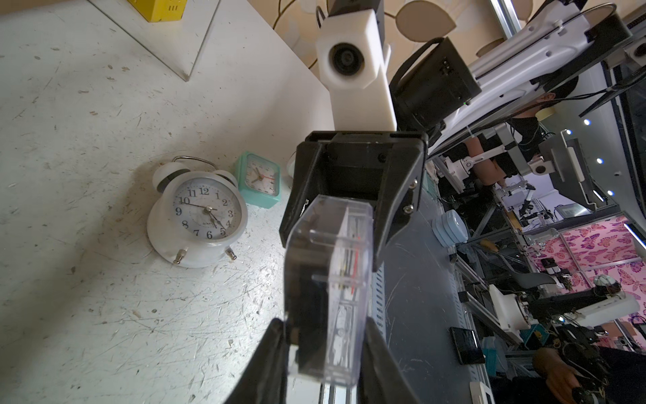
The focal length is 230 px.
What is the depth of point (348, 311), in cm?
7.2
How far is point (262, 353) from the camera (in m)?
0.065
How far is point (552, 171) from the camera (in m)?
0.667
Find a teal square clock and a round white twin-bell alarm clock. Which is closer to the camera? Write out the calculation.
Teal square clock: pixel (256, 171), depth ≈ 30.6 cm
Round white twin-bell alarm clock: pixel (198, 213), depth ≈ 22.2 cm
Compare the depths: 22.2 < 30.6
Closer: round white twin-bell alarm clock
